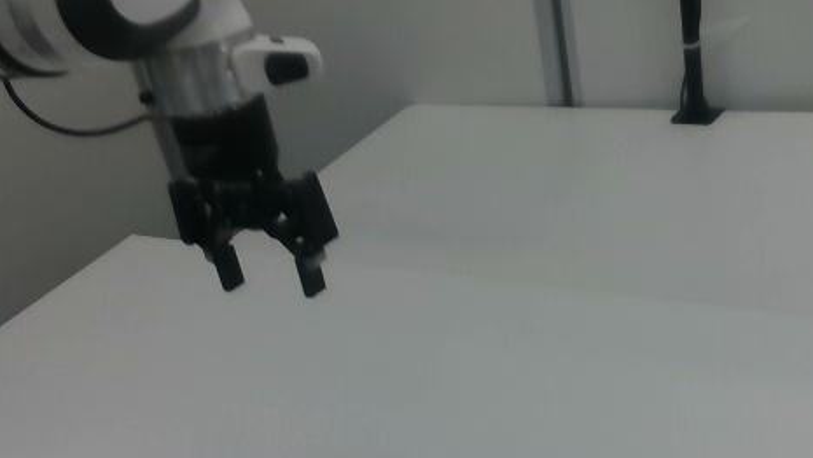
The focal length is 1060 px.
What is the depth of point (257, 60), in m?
0.794
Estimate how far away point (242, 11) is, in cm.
79.7
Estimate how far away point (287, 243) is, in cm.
85.1
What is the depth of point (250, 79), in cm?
79.5
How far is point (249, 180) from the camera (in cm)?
84.0
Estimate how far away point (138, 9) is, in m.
0.695
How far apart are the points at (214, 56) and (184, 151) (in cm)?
8.4
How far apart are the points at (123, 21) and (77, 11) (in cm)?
2.8
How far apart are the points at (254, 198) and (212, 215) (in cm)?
4.9
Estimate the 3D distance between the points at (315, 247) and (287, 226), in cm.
3.4
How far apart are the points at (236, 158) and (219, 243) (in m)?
0.114
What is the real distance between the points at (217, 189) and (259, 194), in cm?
4.4
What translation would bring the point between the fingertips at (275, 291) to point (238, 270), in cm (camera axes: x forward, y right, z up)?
2.3, -3.6, 1.9
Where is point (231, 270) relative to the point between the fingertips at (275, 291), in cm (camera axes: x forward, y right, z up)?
1.5, -4.1, 1.9
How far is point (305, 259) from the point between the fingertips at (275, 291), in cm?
6.2
